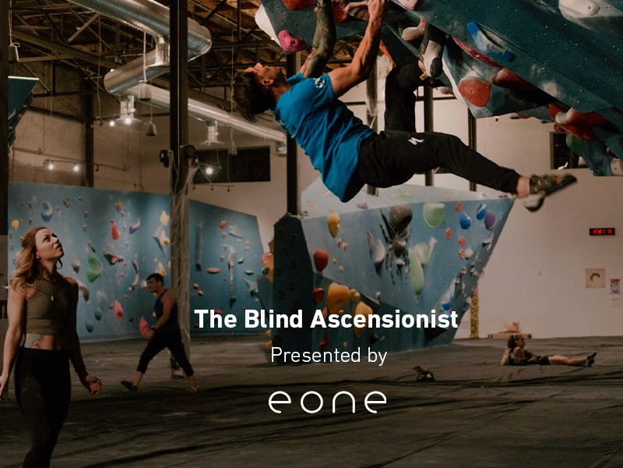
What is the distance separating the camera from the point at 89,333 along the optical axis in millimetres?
24175

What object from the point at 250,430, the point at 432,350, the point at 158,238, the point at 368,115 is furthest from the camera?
the point at 158,238

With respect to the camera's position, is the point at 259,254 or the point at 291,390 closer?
the point at 291,390

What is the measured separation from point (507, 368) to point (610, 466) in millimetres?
8540

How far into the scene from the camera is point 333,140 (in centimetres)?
480

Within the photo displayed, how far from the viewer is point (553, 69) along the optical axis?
5.66m

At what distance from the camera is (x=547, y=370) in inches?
602

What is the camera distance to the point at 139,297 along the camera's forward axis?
86.0ft

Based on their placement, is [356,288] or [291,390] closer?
[291,390]

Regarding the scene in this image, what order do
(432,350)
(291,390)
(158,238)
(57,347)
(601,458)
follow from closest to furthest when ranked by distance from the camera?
(57,347) < (601,458) < (291,390) < (432,350) < (158,238)

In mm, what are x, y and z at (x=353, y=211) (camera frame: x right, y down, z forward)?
(773, -412, 18600)

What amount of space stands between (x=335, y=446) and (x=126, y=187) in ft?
74.4

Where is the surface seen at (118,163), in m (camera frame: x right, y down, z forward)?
(-5.78, -2.11, 30.15)

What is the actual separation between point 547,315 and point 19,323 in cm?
2206

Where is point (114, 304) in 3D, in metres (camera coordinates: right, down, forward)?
(-4.92, 1.76, 25.08)

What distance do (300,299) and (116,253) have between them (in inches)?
360

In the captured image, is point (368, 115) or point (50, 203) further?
point (50, 203)

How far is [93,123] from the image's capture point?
29472 mm

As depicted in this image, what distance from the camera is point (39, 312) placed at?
5.29 metres

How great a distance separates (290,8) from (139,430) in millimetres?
5194

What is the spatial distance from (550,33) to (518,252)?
21439mm

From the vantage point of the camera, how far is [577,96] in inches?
235

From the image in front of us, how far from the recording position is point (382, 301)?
19248 millimetres
